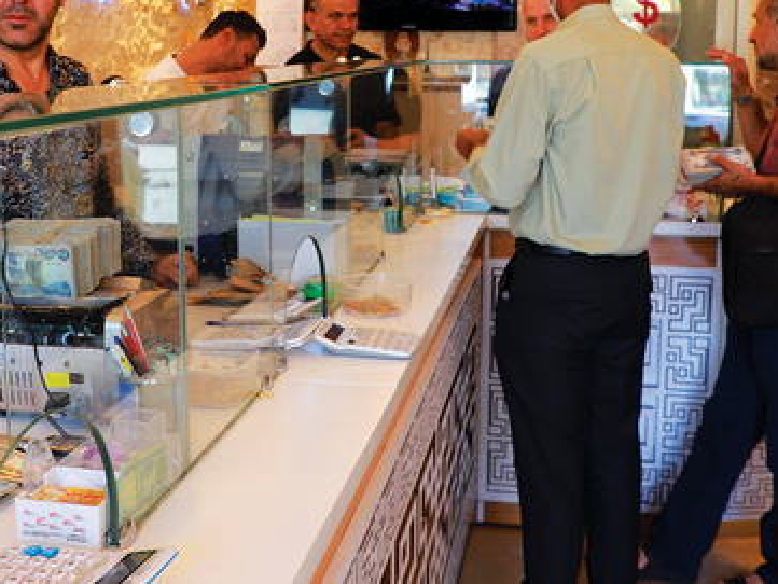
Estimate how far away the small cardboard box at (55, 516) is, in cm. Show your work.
Edge pixels: (14, 512), (106, 518)
Actual size ≈ 10.6 cm
Size in pixels = √((106 - 14)² + (518 - 512)²) = 92 px
Focal length ≈ 1010 px
Distance from the camera = focal length · actual size / size in pixels = 1010 · 10.6 / 92 = 116.4 cm
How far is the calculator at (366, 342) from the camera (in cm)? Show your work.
Edge pixels: (314, 334), (415, 349)
Actual size ≈ 19.9 cm
Size in pixels = √((415 - 314)² + (349 - 334)²) = 102 px
Distance from the camera = focal length · actual size / size in pixels = 1010 · 19.9 / 102 = 197.0 cm
